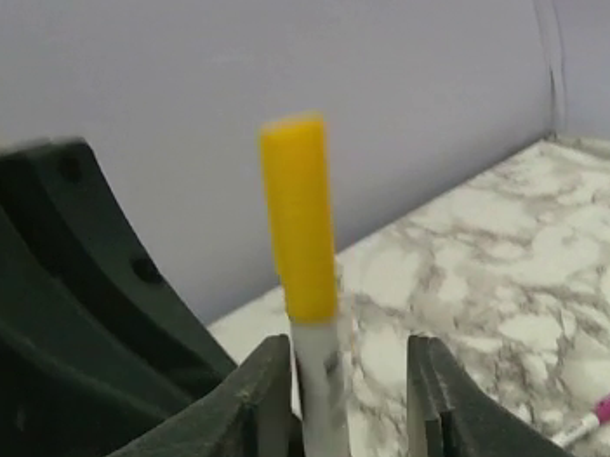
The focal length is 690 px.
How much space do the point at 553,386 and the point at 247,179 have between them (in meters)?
0.381

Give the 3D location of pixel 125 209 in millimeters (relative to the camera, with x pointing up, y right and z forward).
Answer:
(18, -172, 690)

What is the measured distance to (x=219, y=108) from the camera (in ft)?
2.279

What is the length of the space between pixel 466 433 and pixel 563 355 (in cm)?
46.5

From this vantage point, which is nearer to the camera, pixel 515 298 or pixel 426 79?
pixel 515 298

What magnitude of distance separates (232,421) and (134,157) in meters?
0.609

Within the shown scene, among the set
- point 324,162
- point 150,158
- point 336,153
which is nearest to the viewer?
point 324,162

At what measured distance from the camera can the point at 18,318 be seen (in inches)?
6.25

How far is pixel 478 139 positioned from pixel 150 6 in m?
0.406

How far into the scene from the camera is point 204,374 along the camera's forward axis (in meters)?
0.175

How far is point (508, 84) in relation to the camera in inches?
32.23

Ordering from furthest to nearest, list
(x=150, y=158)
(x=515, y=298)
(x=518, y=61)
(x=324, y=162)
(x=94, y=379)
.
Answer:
(x=518, y=61)
(x=150, y=158)
(x=515, y=298)
(x=94, y=379)
(x=324, y=162)

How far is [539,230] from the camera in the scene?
0.668m

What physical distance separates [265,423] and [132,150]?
60.3 centimetres

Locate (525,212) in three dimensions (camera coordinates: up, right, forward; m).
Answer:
(0.017, 0.234, 0.706)

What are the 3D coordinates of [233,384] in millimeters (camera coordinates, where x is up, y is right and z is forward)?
(-25, -11, 112)

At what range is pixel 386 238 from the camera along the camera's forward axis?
0.757 m

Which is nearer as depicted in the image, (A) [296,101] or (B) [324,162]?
(B) [324,162]

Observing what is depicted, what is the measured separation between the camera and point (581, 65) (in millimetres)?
778

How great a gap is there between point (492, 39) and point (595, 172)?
198 mm

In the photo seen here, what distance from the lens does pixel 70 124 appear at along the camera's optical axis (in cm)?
64.7

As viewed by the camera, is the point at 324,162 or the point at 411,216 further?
the point at 411,216

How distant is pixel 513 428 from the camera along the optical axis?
0.088 meters
